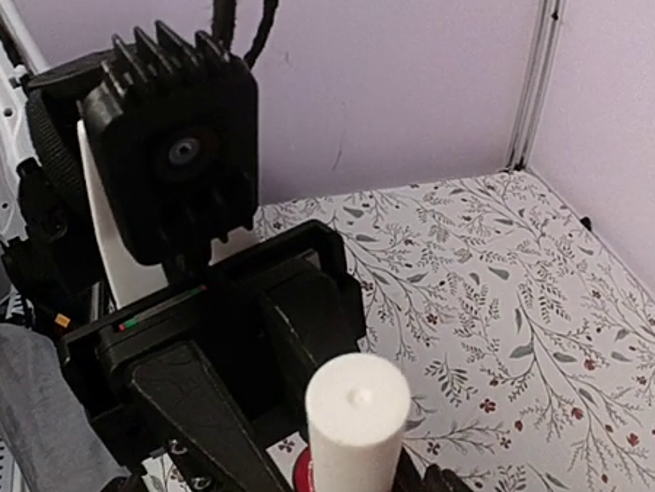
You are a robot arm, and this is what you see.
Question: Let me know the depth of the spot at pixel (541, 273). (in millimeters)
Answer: Its depth is about 641 mm.

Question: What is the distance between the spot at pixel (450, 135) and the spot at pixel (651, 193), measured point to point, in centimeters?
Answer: Straight line: 35.6 cm.

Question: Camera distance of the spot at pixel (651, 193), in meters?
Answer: That's 0.609 m.

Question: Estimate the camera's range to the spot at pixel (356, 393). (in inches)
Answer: Its depth is about 2.7 in.

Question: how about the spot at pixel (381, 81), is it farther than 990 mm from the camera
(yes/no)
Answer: No

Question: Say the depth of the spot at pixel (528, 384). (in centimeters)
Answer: 50.2 cm or so.

